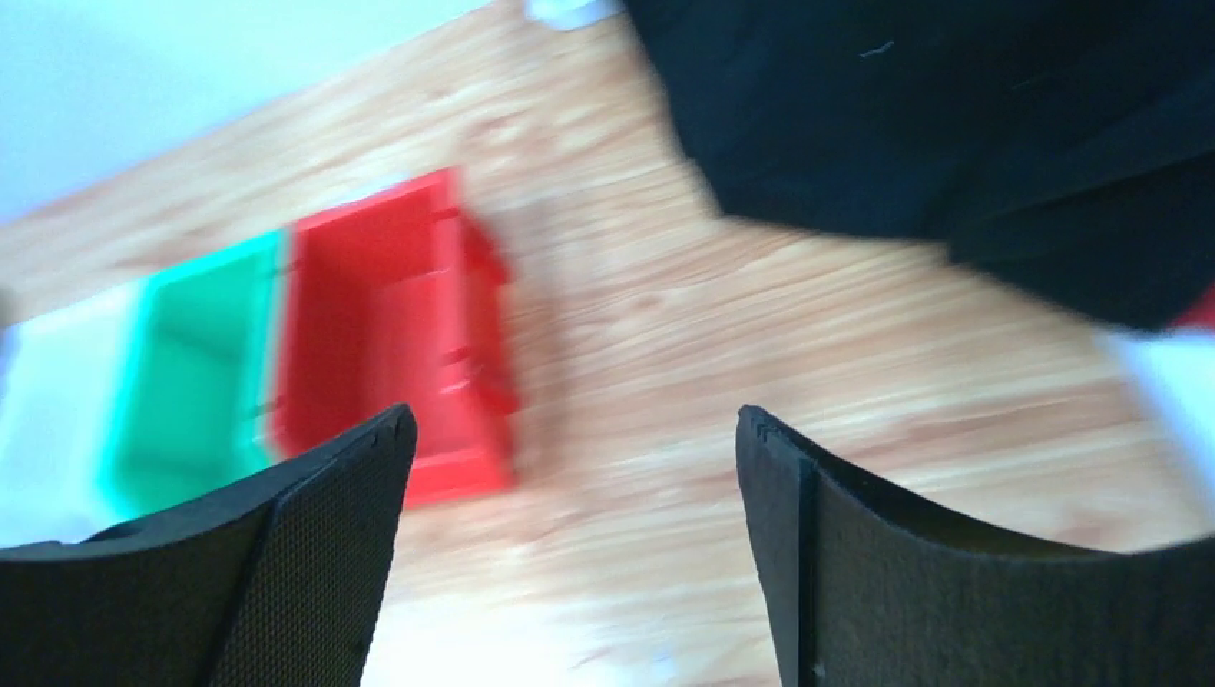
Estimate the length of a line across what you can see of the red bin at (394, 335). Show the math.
Physical span: about 12.4 cm
Edge pixels: (280, 350), (503, 331)
Span in pixels = sqrt((503 - 280)^2 + (350 - 331)^2) = 224 px
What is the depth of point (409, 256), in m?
0.412
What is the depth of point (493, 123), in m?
0.467
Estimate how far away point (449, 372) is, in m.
0.298
